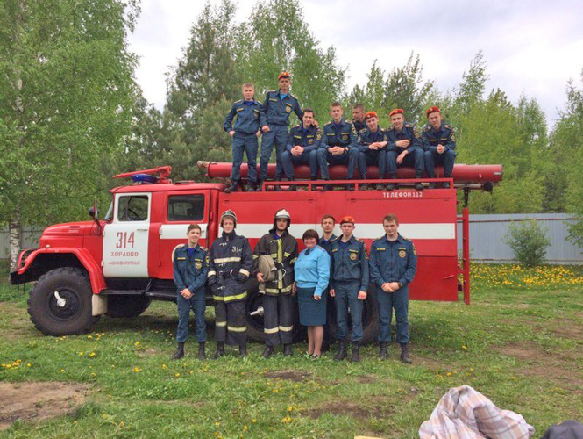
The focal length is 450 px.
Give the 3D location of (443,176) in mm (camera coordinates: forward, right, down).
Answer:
(6676, 2250, -631)

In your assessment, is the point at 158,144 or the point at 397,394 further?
the point at 158,144

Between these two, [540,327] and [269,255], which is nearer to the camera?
[269,255]

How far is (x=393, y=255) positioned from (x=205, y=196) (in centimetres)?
306

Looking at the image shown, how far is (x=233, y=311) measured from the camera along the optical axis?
6.15m

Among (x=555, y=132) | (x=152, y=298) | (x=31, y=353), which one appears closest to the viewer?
(x=31, y=353)

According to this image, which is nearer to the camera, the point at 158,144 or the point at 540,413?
the point at 540,413

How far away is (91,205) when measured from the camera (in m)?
15.2

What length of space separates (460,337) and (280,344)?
297cm

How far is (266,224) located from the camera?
6.82m

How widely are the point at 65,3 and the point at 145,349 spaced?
13.2 meters

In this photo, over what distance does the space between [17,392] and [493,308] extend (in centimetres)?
917

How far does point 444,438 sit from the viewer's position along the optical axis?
107 inches

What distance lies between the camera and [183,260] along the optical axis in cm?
618

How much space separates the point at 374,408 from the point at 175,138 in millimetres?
12571

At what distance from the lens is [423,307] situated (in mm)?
10195

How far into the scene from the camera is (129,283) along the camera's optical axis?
7465mm

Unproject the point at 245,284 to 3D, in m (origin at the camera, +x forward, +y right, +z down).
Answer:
(6.25, -0.65, 0.91)

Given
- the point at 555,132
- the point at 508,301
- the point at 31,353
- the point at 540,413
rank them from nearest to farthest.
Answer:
the point at 540,413
the point at 31,353
the point at 508,301
the point at 555,132

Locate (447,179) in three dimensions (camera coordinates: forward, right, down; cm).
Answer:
(641, 222, -57)

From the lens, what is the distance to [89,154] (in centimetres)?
1456

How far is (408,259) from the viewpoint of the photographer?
235 inches

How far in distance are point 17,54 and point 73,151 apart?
3.07 meters
